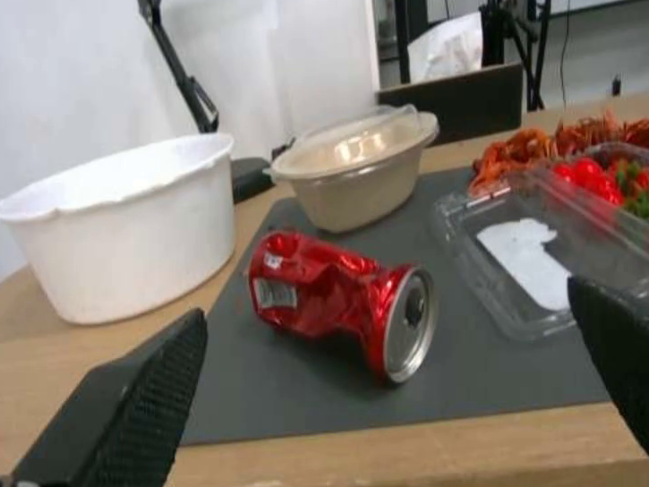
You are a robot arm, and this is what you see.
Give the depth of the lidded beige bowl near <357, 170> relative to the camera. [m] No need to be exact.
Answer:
0.41
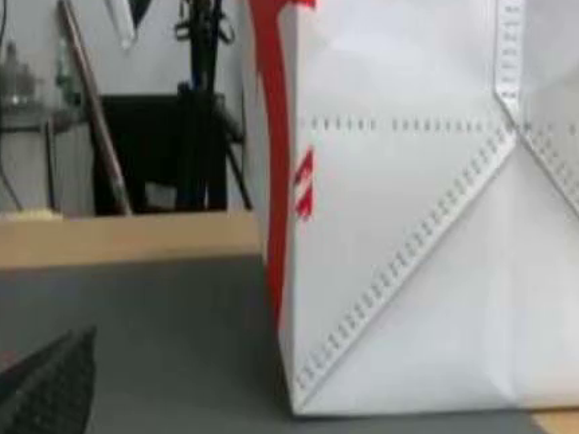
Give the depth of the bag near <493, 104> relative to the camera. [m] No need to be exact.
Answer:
0.27
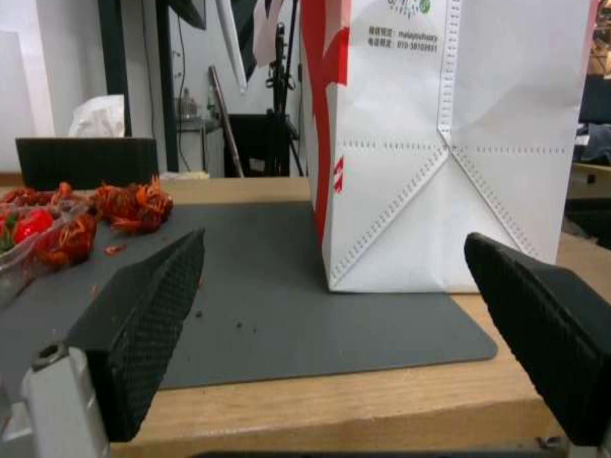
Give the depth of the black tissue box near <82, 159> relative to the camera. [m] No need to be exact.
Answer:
0.64
